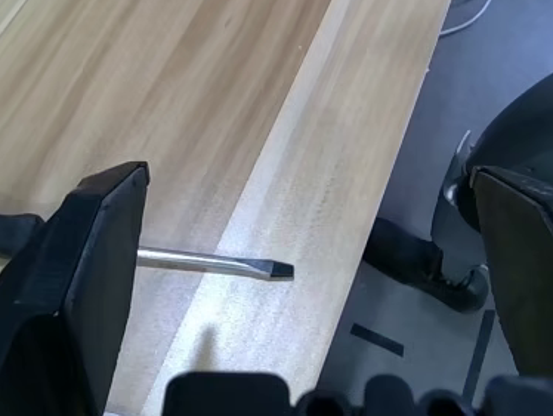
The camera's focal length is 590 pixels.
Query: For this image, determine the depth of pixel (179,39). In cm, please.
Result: 26cm.
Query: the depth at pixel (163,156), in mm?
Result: 242mm.
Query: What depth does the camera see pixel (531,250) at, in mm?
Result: 100mm.
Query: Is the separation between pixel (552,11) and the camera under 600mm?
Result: Nope.
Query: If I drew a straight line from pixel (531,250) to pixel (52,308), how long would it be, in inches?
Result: 3in.
